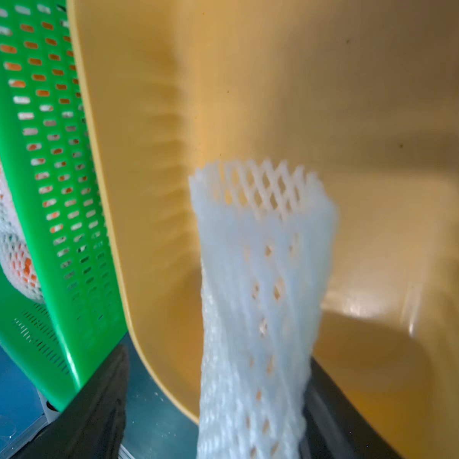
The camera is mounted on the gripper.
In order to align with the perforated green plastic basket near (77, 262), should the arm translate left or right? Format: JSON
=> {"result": "left"}
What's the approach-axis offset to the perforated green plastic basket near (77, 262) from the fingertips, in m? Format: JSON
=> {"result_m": 0.056}
